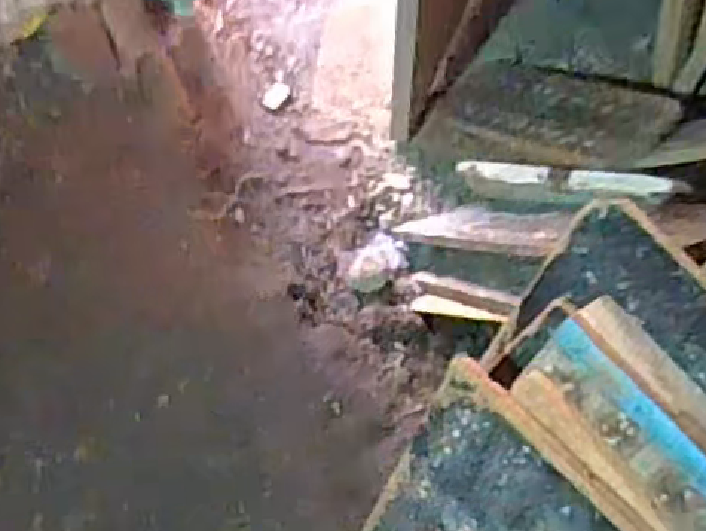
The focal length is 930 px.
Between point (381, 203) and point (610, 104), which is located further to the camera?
point (381, 203)

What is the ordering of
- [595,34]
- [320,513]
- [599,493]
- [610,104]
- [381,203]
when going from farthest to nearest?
1. [595,34]
2. [381,203]
3. [610,104]
4. [320,513]
5. [599,493]

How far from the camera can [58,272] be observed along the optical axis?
1.672m

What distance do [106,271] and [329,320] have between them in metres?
0.412

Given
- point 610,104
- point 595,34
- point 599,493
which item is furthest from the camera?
point 595,34

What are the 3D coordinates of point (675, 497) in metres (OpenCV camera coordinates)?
(0.336, 0.241, 0.946)

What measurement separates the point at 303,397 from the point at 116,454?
1.009 feet

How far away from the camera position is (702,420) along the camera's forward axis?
0.936m

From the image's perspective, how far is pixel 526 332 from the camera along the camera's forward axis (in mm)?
1122

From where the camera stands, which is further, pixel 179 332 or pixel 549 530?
pixel 179 332

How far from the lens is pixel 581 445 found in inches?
39.61

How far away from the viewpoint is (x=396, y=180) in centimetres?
178.6

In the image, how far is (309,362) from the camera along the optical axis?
1.512 m

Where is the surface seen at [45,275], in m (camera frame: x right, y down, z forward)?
(-0.544, 0.022, 1.673)

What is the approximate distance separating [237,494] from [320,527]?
13.9cm

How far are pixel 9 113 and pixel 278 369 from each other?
2.441 feet

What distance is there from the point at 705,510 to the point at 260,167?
1.096 metres

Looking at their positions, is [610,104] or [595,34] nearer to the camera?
[610,104]

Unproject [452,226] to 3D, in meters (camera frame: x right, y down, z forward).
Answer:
(0.168, -0.062, 1.591)

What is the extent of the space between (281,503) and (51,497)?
0.370 m

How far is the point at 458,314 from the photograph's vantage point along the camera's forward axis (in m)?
1.532

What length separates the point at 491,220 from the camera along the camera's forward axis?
5.033 ft

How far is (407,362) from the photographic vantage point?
1521 millimetres
